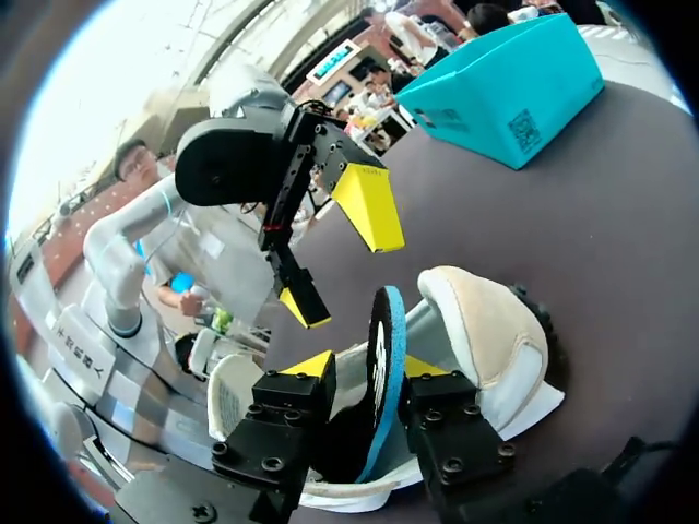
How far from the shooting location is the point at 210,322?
5.786 ft

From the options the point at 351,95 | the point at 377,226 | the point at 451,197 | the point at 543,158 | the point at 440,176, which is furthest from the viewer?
the point at 351,95

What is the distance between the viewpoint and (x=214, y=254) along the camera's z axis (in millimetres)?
771

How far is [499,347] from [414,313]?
0.195ft

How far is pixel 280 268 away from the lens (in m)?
0.17

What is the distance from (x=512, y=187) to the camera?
222 mm

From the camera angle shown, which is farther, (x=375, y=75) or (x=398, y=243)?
(x=375, y=75)

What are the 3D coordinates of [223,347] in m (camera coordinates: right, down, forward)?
(-1.219, 0.681, 1.625)

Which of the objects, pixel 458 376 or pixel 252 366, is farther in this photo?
pixel 252 366

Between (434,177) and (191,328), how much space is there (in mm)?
2460

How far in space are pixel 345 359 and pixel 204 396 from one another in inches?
31.85

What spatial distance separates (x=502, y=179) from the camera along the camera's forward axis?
0.24 metres

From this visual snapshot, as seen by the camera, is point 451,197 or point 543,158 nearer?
point 543,158

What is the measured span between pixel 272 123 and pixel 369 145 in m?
2.56

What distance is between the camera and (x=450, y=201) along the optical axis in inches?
12.00

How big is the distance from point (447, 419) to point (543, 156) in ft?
1.00

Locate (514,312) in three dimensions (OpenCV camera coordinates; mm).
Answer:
(58, 17, 74)

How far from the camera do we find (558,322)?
0.12 m

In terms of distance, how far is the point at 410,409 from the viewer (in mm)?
72

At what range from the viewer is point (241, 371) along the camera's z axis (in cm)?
10.7

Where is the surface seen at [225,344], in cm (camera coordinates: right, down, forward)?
(-124.6, 67.7, 170.4)

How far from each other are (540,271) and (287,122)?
21.8 centimetres

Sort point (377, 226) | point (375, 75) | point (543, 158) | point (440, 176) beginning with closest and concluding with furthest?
point (377, 226)
point (543, 158)
point (440, 176)
point (375, 75)
